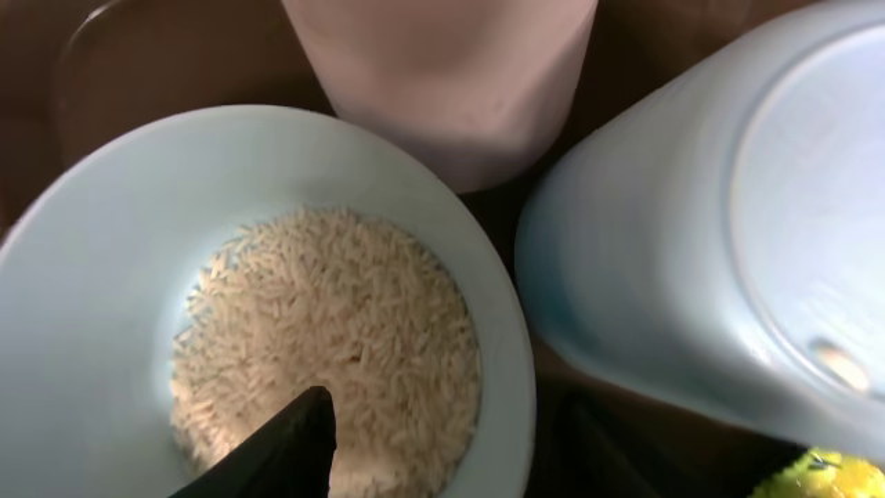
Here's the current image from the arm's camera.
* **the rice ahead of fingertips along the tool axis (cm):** 3
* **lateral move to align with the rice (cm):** left: 3
